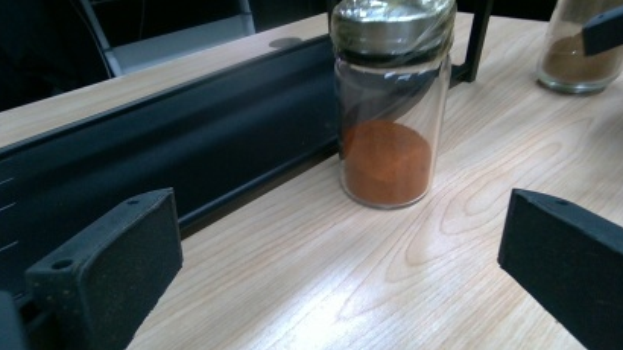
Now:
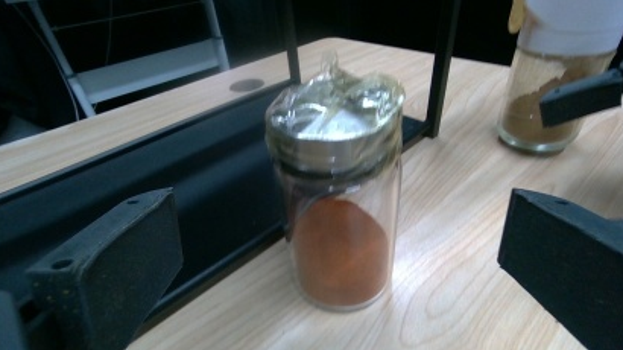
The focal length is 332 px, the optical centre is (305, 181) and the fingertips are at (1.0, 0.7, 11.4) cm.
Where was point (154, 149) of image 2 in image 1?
[203, 90]
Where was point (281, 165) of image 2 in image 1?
[346, 54]
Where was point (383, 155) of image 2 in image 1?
[438, 43]
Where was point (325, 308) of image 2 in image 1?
[372, 206]
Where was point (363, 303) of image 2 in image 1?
[407, 203]
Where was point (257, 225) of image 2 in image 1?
[307, 145]
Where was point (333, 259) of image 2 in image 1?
[381, 159]
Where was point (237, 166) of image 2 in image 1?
[284, 102]
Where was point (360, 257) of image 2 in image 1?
[406, 160]
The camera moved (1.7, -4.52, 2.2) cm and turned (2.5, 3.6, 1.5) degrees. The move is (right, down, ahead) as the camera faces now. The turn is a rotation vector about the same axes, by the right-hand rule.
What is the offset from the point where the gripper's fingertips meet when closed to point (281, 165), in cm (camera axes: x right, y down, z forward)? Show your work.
Same point in image 1: (346, 54)
Lens distortion: small
Without the rotation = (346, 54) rotated by (-2.5, -3.6, -1.5) degrees = (321, 70)
Disparity in y = 70 - 165 = -95 px
Pixels from centre = 70 - 181 = -111 px
Depth = (focal length * move down - pixels from centre * move ahead) / disparity = (332 * (-4.52) - (-111) * 2.2) / (-95) = (-1500.64 - (-244.2)) / (-95) = -1256.44 / (-95) = 13.2 cm
Right of the camera = (x - centre x) * depth / focal length = (281 - 305) * 13.2 / 332 = -1.0 cm
Down from the camera = (y - centre y) * depth / focal length = (165 - 181) * 13.2 / 332 = -0.6 cm
From the fingertips = (right, down, depth) - fingertips = (-1.0, -0.6, 13.2) - (1.0, 0.7, 11.4) = (-2.0, -1.3, 1.8) cm
Would the fingertips close on that exact spot? no
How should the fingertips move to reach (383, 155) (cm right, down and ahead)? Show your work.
Same point in image 1: (438, 43)
Lens distortion: small
Without the rotation = (438, 43) rotated by (-2.5, -3.6, -1.5) degrees = (409, 60)
Disparity in y = 60 - 155 = -95 px
Pixels from centre = 60 - 181 = -121 px
Depth = (focal length * move down - pixels from centre * move ahead) / disparity = (332 * (-4.52) - (-121) * 2.2) / (-95) = (-1500.64 - (-266.2)) / (-95) = -1234.44 / (-95) = 13.0 cm
Right of the camera = (x - centre x) * depth / focal length = (383 - 305) * 13.0 / 332 = 3.1 cm
Down from the camera = (y - centre y) * depth / focal length = (155 - 181) * 13.0 / 332 = -1.0 cm
From the fingertips = (right, down, depth) - fingertips = (3.1, -1.0, 13.0) - (1.0, 0.7, 11.4) = (2.1, -1.7, 1.6) cm
Would the fingertips close on that exact spot? no
